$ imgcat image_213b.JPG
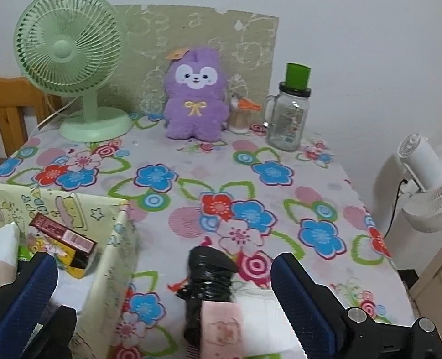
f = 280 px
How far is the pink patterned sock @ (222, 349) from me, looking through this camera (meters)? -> 0.223 metres.
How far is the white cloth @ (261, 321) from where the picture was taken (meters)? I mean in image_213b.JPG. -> 0.254 metres.
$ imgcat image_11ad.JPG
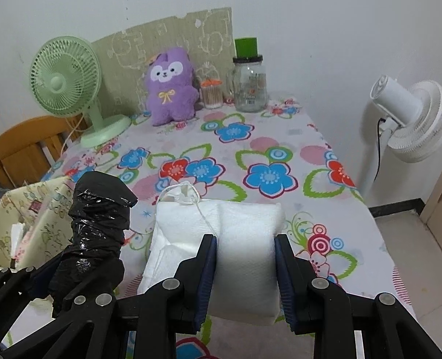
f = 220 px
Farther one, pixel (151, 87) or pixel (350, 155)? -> Pixel (350, 155).
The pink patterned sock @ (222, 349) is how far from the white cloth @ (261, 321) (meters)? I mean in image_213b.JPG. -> 0.051 metres.
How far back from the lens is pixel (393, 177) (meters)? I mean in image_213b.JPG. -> 0.850 metres.
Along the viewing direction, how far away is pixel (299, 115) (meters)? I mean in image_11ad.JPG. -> 0.497 metres.
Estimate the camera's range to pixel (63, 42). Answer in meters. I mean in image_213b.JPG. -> 0.381 metres.
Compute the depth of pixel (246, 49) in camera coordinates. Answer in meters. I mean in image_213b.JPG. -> 0.634 metres.
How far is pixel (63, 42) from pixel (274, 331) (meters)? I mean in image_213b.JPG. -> 0.516 metres.
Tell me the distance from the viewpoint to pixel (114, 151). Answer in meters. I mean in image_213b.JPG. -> 0.524 metres.
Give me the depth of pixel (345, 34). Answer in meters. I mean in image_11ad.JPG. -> 0.501 metres.
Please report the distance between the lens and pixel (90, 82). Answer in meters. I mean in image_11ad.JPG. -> 0.435 metres.
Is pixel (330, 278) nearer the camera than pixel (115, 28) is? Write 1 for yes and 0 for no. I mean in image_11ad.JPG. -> 1
